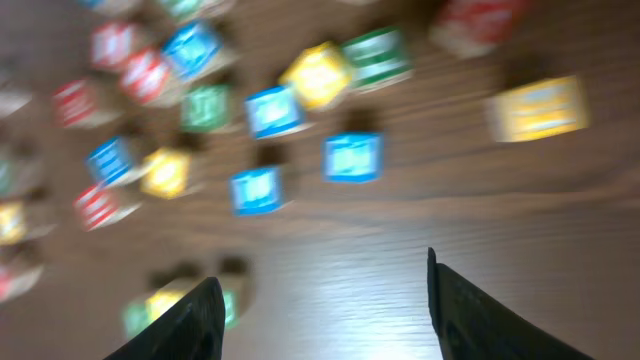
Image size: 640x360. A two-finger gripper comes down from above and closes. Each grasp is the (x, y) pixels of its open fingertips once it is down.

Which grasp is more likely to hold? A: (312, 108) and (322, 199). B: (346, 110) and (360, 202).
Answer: B

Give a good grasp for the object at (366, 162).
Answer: [[322, 155], [397, 156]]

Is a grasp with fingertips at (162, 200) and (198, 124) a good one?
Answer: Yes

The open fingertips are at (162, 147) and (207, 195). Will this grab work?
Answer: Yes

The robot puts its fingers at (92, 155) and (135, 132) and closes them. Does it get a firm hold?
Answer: No

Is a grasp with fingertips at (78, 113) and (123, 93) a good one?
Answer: Yes

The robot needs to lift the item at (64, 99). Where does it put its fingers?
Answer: [[85, 70], [122, 132]]

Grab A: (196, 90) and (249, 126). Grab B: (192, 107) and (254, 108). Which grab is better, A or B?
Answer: B

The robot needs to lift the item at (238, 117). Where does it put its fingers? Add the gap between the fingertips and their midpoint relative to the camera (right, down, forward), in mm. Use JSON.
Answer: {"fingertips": [[230, 150], [242, 70]], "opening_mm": 63, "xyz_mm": [-63, -53, 254]}

